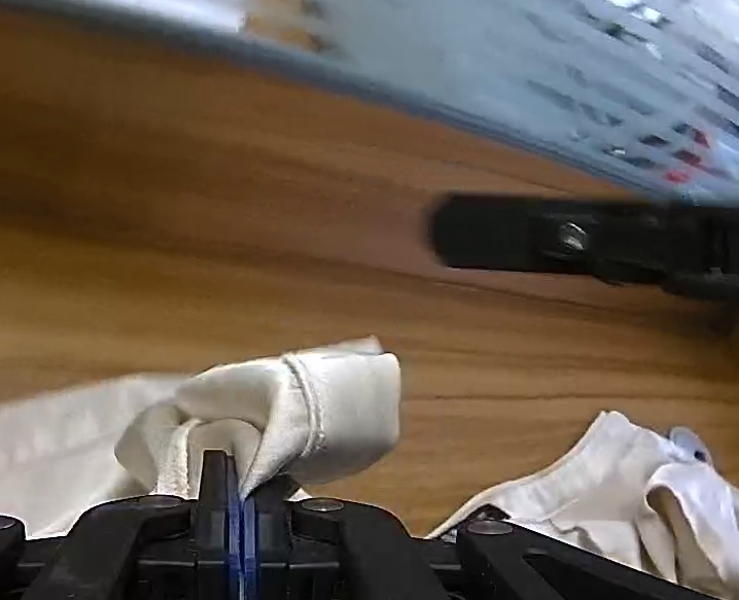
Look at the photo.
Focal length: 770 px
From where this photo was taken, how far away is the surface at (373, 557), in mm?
91 mm
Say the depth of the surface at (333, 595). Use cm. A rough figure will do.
10 cm
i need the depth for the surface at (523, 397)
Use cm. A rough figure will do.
55 cm
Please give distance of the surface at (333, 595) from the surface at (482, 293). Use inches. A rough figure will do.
20 in
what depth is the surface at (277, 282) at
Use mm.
487 mm
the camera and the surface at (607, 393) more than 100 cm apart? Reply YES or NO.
NO
